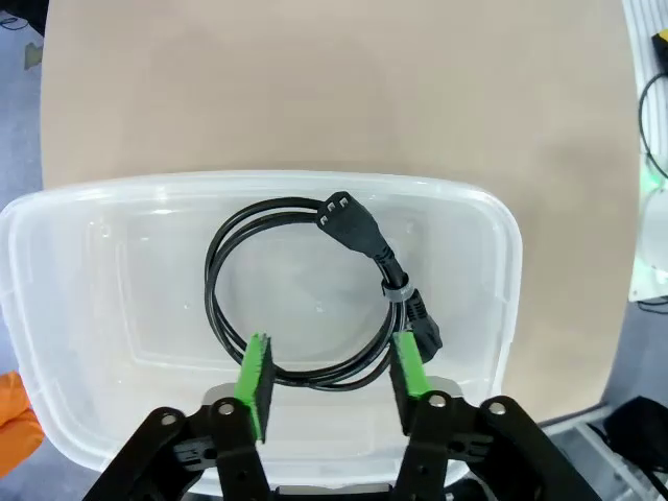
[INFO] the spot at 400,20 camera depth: 263 mm
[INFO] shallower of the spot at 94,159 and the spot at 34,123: the spot at 94,159
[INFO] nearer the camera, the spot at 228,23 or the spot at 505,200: the spot at 228,23
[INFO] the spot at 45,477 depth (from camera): 1453 mm
